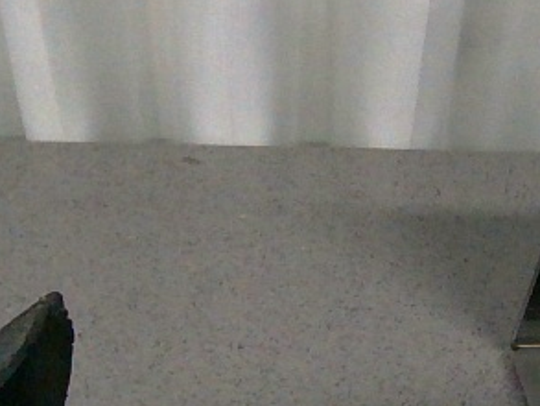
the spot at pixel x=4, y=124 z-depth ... 64 cm.
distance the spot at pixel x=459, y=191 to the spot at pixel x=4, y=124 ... 39 cm.
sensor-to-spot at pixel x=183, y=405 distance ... 40 cm.
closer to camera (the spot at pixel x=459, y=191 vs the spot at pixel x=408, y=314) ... The spot at pixel x=408, y=314.
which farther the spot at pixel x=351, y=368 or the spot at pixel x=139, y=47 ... The spot at pixel x=139, y=47.
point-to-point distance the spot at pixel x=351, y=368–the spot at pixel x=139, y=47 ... 32 cm.
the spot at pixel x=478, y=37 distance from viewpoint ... 58 cm.
